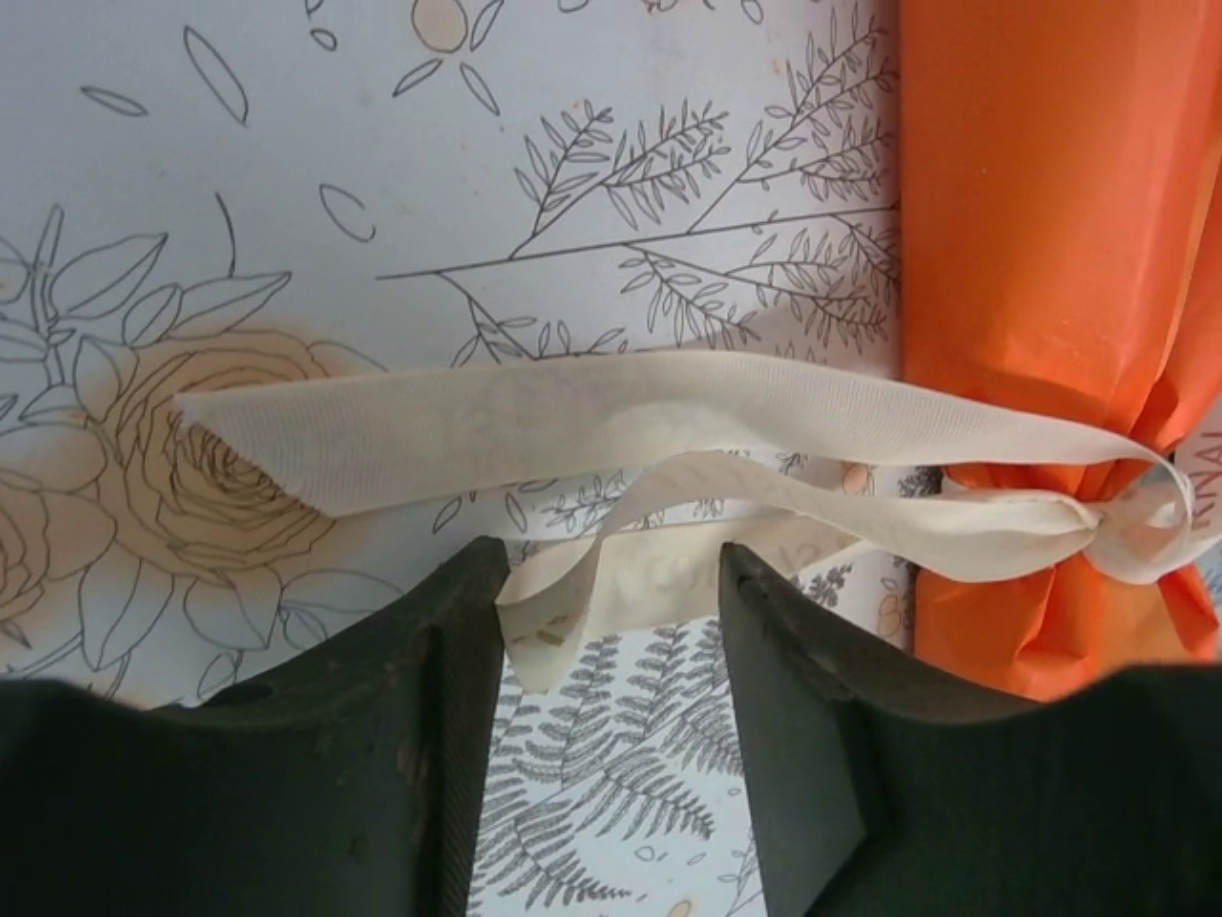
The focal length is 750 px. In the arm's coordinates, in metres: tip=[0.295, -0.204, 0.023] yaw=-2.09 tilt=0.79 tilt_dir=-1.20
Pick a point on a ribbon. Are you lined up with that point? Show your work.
Ribbon: at (575, 409)
Spot straight below the gripper: (574, 531)
Gap right in the picture ≈ 0.000 m
Gap up in the picture ≈ 0.026 m
Picture right, in the arm's axes = (cos(yaw), sin(yaw)) = (cos(-2.09), sin(-2.09)) = (-0.496, -0.868)
Picture up, in the arm's axes = (-sin(yaw), cos(yaw)) = (0.868, -0.496)
Move = gap right × picture right + gap up × picture up = 0.000 × (-0.496, -0.868) + 0.026 × (0.868, -0.496) = (0.023, -0.013) m
Target = tip + move = (0.295, -0.204) + (0.023, -0.013) = (0.318, -0.217) m
Distance to move = √(0.023² + (-0.013)²) = 0.026 m
Lined up (within 0.02 m)? 0.026 ≥ 0.02, so no
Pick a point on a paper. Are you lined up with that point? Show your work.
Paper: at (1051, 191)
Spot straight below the gripper: (574, 531)
Gap right in the picture ≈ 0.080 m
Gap up in the picture ≈ 0.069 m
Picture right, in the arm's axes = (cos(yaw), sin(yaw)) = (cos(-2.09), sin(-2.09)) = (-0.496, -0.868)
Picture up, in the arm's axes = (-sin(yaw), cos(yaw)) = (0.868, -0.496)
Move = gap right × picture right + gap up × picture up = 0.080 × (-0.496, -0.868) + 0.069 × (0.868, -0.496) = (0.020, -0.104) m
Target = tip + move = (0.295, -0.204) + (0.020, -0.104) = (0.315, -0.308) m
Distance to move = √(0.020² + (-0.104)²) = 0.106 m
Lined up (within 0.02 m)? 0.106 ≥ 0.02, so no
